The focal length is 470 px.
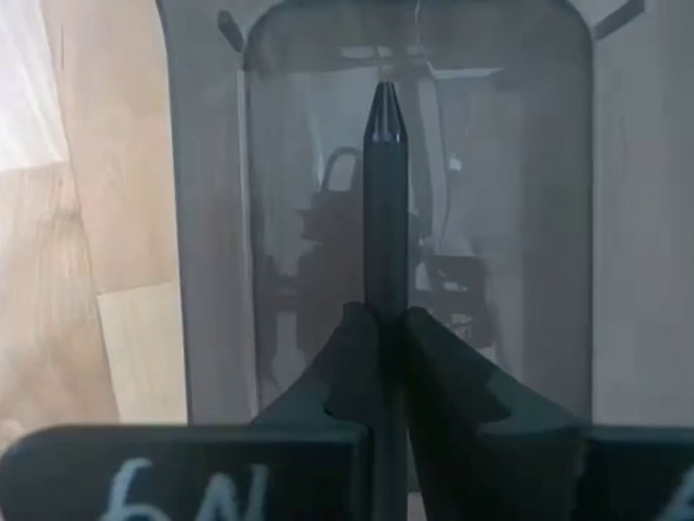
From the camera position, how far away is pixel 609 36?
0.16 m

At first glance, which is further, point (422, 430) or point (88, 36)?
point (88, 36)

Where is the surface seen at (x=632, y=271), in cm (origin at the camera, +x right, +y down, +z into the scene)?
(9.8, 0.4, 16.2)

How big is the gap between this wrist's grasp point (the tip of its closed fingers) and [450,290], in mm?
58

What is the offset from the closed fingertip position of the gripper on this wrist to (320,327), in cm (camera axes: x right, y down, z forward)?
(-1.7, 0.6, 5.2)

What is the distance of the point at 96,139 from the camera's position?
6.10 inches

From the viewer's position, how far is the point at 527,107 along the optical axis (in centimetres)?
15.8

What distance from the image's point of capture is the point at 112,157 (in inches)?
6.12

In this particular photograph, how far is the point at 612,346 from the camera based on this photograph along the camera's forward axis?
0.16m

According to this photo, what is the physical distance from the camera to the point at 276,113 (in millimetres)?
157

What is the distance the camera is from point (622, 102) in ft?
0.52

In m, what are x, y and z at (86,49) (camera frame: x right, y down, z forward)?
(-0.088, -0.071, 0.153)

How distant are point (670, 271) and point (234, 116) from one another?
0.519 feet

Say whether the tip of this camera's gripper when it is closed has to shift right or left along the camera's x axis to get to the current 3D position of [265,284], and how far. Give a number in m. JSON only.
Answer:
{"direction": "left", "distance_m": 0.036}

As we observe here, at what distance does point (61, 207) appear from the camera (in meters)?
0.16

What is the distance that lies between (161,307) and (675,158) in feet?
0.60

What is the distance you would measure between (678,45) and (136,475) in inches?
7.86

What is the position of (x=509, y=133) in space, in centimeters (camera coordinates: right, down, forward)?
(5.5, -4.3, 15.8)

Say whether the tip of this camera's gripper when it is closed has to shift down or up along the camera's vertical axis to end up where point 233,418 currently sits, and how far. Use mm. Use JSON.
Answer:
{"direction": "down", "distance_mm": 38}

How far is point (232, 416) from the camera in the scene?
0.536 feet

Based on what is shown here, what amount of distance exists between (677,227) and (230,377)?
0.534ft

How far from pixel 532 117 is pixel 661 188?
5.1 cm

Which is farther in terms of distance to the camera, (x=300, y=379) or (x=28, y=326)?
(x=28, y=326)

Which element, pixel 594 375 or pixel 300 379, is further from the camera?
pixel 594 375

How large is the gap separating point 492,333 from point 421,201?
51 mm
